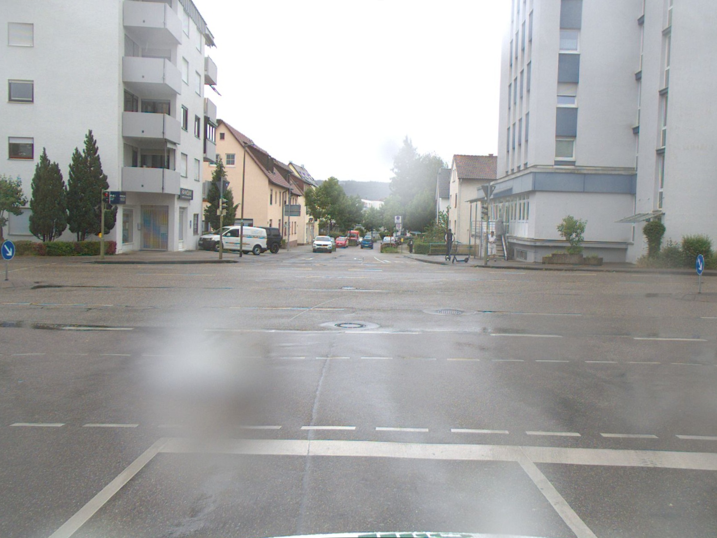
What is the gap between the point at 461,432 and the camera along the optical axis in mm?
6561

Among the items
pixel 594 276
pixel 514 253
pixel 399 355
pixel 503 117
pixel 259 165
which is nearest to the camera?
pixel 399 355

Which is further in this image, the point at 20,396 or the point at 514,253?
the point at 514,253

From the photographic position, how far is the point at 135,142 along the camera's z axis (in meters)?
40.7

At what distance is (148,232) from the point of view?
42.4 m

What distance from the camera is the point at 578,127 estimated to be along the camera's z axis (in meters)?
39.2

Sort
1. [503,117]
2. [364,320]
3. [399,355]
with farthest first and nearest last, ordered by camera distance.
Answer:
[503,117] > [364,320] > [399,355]

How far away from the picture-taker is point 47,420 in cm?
729

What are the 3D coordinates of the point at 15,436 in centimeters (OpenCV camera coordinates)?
(-303, 141, 650)

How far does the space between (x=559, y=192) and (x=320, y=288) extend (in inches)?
814

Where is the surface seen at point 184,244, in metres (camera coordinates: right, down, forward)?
(-11.01, -1.47, 46.22)

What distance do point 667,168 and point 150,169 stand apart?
28.2 metres

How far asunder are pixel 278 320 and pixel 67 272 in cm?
1456

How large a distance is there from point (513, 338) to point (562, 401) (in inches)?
233

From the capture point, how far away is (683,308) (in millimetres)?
19533

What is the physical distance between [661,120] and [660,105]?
72 cm

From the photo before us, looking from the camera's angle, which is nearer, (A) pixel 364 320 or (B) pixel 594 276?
(A) pixel 364 320

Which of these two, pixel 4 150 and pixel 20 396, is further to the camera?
pixel 4 150

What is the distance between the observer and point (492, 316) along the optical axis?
56.7ft

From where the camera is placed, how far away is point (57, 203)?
34.6m

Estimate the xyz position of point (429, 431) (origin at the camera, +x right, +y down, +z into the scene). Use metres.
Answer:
(0.66, 1.43, 6.68)

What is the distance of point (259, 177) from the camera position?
68.4 m

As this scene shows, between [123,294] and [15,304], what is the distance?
3.22m
